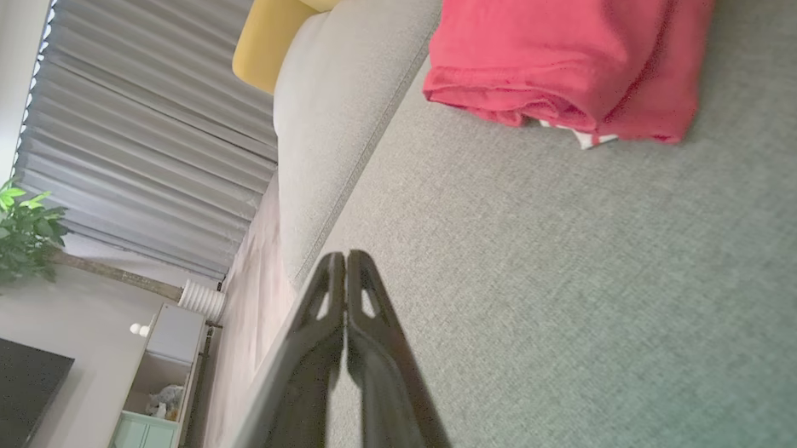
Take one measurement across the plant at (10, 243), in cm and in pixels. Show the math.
True size ≈ 71.2 cm
Edge pixels: (1, 286), (23, 190)
Apparent size = √((23 - 1)² + (286 - 190)²) = 98 px
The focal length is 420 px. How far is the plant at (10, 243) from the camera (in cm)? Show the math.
Distance from the camera = focal length · true size / apparent size = 420 · 71.2 / 98 = 305.1 cm
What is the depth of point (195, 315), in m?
3.122
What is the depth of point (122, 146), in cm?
353.5
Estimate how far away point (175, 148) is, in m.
3.597
